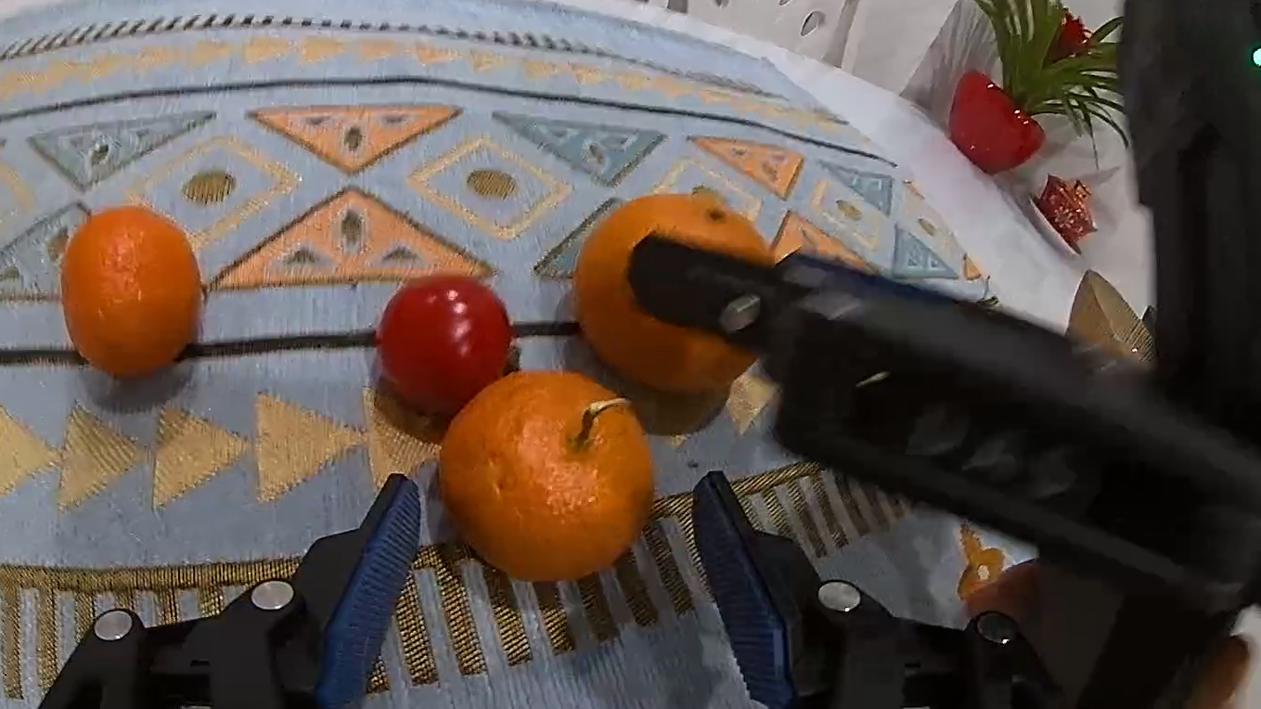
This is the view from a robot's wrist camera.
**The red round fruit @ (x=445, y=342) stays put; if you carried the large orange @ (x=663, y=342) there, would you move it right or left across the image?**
Left.

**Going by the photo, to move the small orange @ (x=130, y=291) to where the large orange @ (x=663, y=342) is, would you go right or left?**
Right.

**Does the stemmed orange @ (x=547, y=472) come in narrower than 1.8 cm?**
No.

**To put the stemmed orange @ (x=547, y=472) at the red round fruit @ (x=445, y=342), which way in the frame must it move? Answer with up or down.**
Up.

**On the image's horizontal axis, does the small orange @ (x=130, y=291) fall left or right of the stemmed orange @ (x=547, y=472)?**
Left.

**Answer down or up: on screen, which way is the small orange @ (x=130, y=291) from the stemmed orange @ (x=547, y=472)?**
Up.

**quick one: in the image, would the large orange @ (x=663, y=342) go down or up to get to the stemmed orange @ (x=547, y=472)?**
Down.

